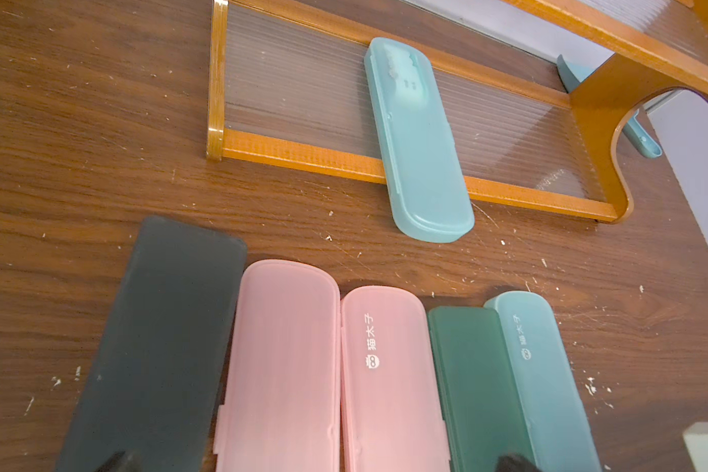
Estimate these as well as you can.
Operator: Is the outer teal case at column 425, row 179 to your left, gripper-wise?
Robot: no
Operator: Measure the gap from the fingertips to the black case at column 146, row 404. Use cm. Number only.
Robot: 13.4
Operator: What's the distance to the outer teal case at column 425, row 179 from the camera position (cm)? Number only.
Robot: 30.5
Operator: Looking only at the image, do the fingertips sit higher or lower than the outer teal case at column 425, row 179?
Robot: lower
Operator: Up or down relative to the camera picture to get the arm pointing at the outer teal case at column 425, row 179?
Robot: up
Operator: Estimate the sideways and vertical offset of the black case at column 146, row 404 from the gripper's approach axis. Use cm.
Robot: left: 9.8 and down: 5.8
